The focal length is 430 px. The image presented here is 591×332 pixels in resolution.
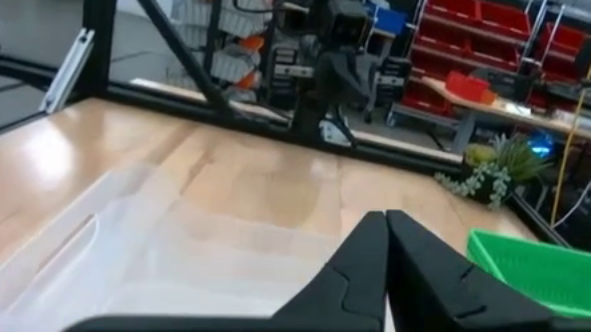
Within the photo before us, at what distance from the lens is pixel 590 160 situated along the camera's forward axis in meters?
3.07

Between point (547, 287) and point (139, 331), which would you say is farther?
point (547, 287)

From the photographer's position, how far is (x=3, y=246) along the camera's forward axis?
36.0 centimetres

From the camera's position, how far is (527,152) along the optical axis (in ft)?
2.11

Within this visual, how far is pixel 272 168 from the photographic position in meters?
0.62

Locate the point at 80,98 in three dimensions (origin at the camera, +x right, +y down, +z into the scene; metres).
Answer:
(-0.338, -0.109, 0.719)

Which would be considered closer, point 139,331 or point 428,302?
point 139,331

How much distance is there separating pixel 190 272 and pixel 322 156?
0.38 metres

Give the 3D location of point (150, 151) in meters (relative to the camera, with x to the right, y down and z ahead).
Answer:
(-0.189, -0.020, 0.590)

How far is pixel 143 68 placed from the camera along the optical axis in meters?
4.20

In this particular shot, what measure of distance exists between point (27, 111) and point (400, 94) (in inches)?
19.99

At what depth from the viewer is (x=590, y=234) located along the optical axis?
8.477ft

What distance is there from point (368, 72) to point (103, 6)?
44.1 cm

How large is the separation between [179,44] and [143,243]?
40.3 centimetres

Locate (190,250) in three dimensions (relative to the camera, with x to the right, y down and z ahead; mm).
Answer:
(-94, 76, 405)

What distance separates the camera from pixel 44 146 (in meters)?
0.54

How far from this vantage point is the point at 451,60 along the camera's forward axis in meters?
4.03

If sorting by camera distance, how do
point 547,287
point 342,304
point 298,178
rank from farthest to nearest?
point 298,178
point 547,287
point 342,304

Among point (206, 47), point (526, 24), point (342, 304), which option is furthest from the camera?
point (526, 24)

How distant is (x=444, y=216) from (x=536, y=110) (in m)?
2.57

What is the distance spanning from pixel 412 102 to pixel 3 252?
4.10 metres

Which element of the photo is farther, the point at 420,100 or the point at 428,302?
the point at 420,100

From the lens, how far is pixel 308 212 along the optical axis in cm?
52.4
